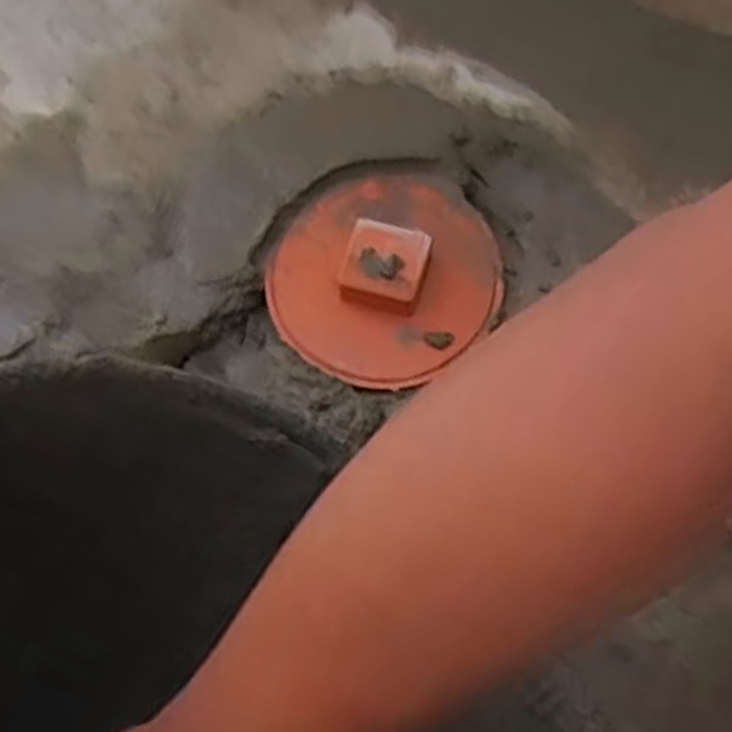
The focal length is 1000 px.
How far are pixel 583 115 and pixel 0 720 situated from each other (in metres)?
0.580

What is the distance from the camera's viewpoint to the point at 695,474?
21.5 cm

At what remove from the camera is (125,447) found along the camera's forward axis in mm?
439

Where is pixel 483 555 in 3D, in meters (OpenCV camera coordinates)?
(0.028, 0.044, 0.232)

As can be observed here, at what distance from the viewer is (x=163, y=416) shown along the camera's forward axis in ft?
1.441

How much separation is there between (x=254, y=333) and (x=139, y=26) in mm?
280

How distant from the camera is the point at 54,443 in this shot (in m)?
0.412

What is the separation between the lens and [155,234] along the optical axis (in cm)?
74.3

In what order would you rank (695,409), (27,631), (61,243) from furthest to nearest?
(61,243)
(27,631)
(695,409)

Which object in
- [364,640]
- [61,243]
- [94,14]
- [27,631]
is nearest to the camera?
[364,640]

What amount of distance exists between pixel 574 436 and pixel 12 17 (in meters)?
0.751

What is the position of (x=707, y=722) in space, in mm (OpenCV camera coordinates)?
(205, 214, 589)

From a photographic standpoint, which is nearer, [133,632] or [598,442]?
[598,442]

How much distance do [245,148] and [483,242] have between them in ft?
0.642

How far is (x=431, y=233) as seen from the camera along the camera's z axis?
746mm

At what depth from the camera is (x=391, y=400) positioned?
0.707 metres

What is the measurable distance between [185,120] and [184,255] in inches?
4.74

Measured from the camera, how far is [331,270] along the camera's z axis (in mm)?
722

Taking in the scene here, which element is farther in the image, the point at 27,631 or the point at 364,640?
the point at 27,631

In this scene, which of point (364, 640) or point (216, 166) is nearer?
point (364, 640)

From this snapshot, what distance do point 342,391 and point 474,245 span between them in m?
0.153

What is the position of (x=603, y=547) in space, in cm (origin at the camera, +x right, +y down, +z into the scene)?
(5.4, 4.1, 22.4)

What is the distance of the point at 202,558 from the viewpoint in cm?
49.0
